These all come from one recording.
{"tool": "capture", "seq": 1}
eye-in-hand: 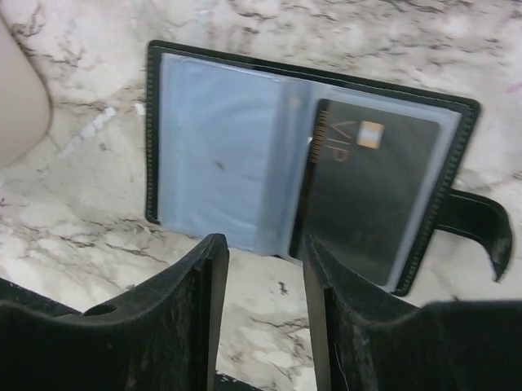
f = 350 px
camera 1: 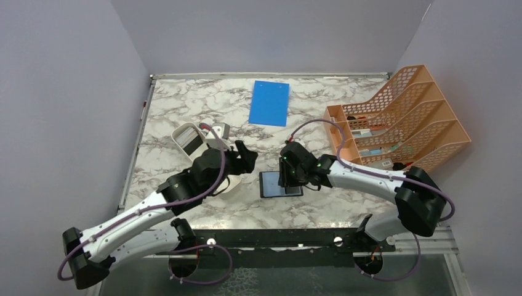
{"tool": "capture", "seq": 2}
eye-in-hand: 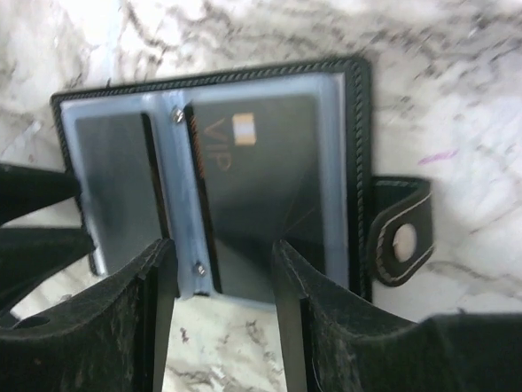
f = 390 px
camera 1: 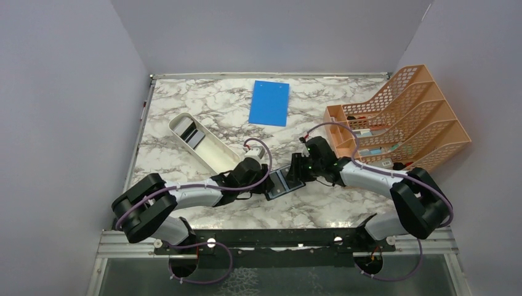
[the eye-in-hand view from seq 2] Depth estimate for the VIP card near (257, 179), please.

It's about 14.8 cm away.

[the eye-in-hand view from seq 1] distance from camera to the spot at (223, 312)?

It's roughly 23.5 cm from the lens.

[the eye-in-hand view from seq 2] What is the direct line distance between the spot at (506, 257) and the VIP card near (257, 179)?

approx 8.7 cm

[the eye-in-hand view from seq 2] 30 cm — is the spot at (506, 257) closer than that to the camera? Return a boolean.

true

